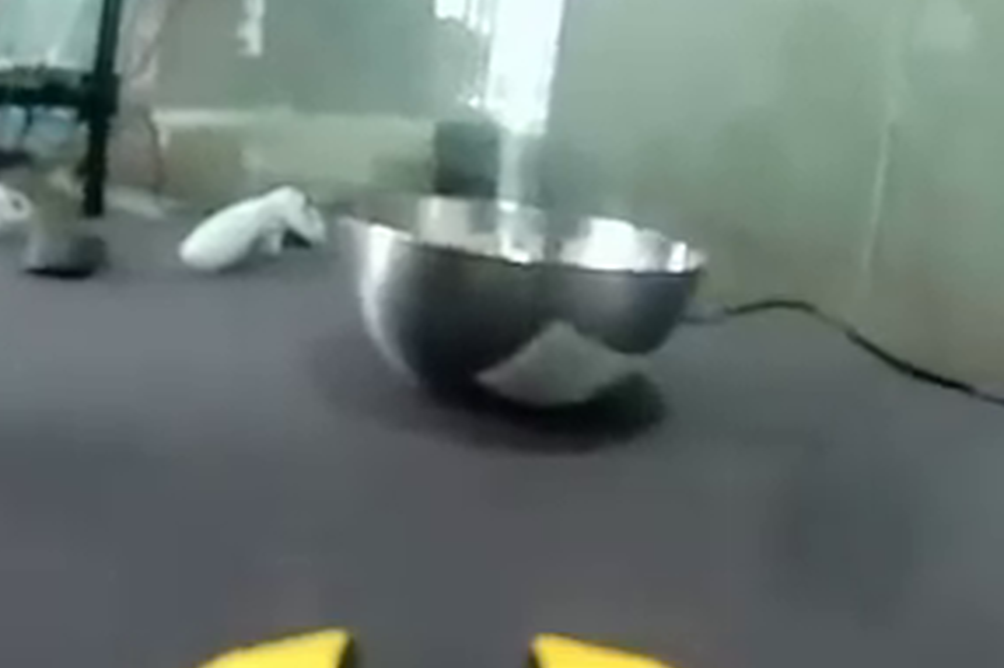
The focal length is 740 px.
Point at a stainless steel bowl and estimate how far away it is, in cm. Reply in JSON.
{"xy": [522, 306], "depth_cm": 29.6}
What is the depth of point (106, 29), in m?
0.93
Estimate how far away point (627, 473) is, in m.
0.32
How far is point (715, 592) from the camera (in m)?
0.23
